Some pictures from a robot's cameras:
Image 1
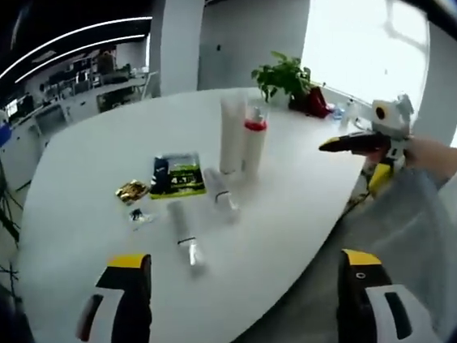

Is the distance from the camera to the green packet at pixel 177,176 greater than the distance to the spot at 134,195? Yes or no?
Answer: Yes
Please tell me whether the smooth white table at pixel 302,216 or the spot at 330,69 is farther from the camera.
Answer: The spot at 330,69
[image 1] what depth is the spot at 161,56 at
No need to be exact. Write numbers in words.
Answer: Two thousand one hundred twenty millimetres
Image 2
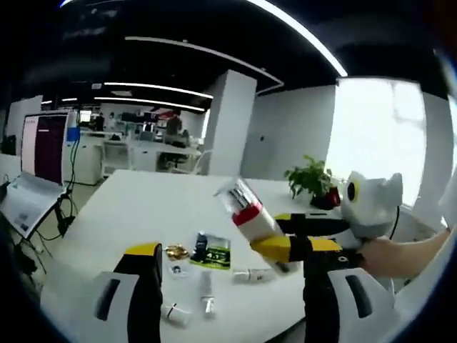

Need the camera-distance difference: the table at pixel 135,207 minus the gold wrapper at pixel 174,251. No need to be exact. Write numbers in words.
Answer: One hundred sixty-seven millimetres
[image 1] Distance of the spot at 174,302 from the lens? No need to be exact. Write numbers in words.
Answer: One hundred seventy-three millimetres
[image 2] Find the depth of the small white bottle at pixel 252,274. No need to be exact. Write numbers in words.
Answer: Three hundred twenty-eight millimetres
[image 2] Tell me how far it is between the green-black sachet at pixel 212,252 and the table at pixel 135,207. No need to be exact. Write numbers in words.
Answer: Three hundred ninety-three millimetres
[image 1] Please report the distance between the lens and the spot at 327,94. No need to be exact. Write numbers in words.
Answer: One thousand nine hundred seven millimetres
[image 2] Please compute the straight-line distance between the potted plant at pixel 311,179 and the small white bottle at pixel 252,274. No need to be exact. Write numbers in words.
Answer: Eight hundred twenty-seven millimetres
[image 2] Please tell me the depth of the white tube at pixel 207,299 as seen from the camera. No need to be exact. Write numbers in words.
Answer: Two hundred thirty-two millimetres
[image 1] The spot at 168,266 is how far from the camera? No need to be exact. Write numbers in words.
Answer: Two hundred eighteen millimetres
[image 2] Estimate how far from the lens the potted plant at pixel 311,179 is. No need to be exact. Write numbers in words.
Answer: Nine hundred forty-eight millimetres
